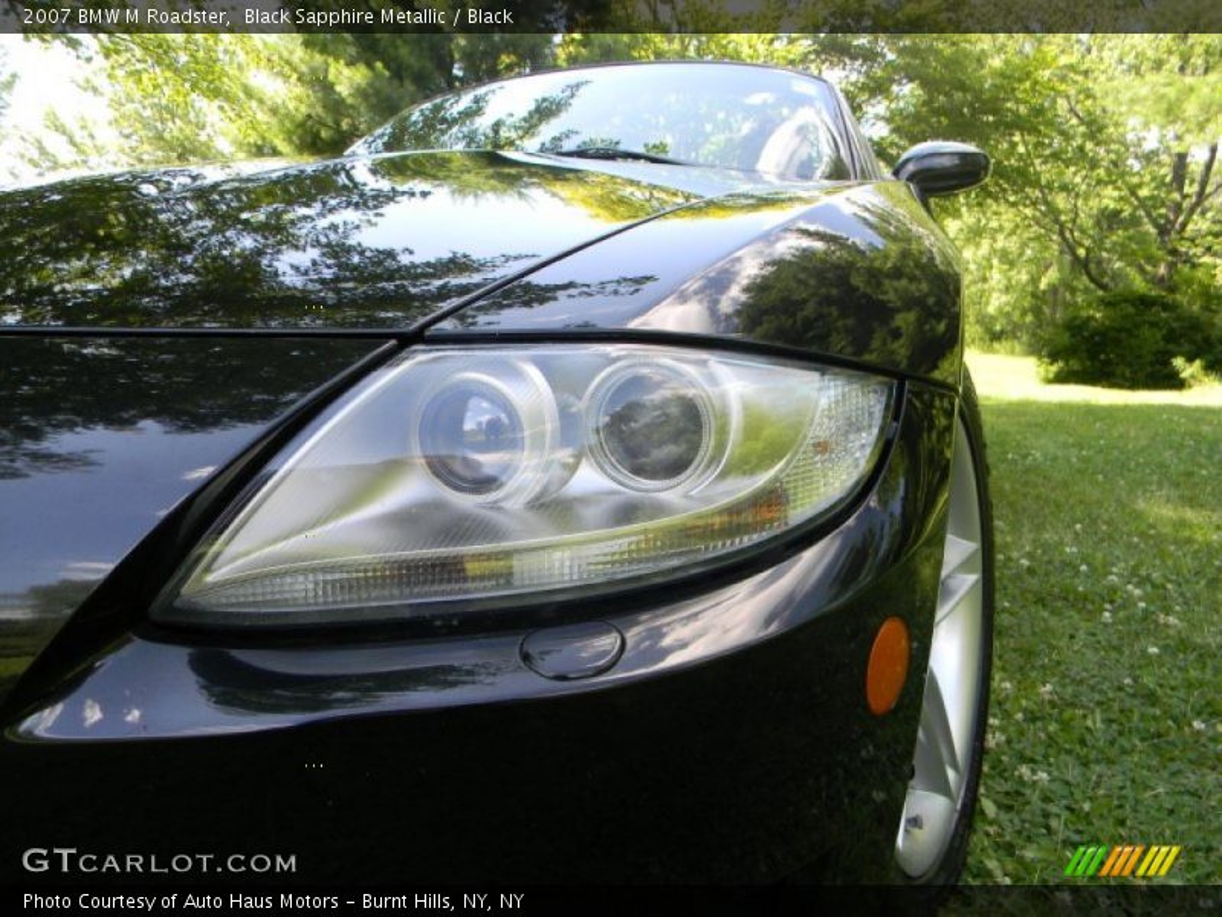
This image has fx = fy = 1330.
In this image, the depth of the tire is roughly 1345 mm.
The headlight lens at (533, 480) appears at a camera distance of 825 mm.
